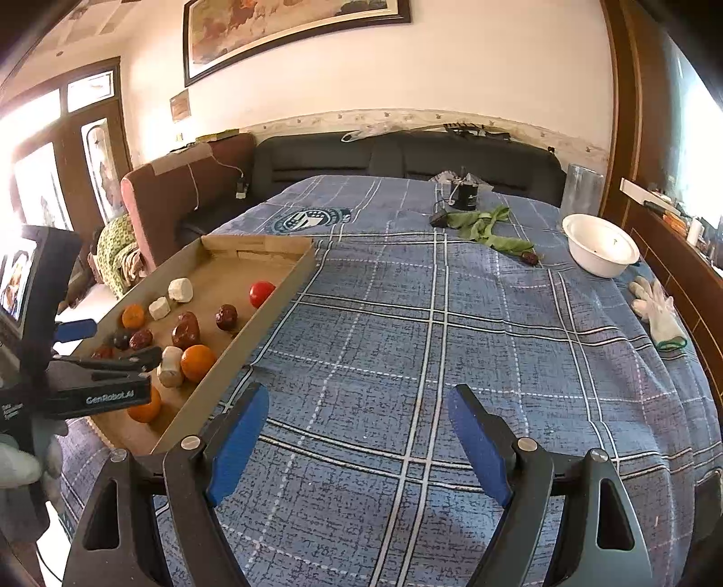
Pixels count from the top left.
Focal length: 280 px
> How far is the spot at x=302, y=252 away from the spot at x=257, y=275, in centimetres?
6.4 centimetres
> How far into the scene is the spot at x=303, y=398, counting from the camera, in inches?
8.0 inches
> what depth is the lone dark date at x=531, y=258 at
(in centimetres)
33.2 centimetres
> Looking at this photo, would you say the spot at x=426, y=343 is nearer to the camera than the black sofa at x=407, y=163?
Yes
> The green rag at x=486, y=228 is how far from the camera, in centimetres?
41.7 centimetres
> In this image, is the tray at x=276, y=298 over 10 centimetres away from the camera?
Yes
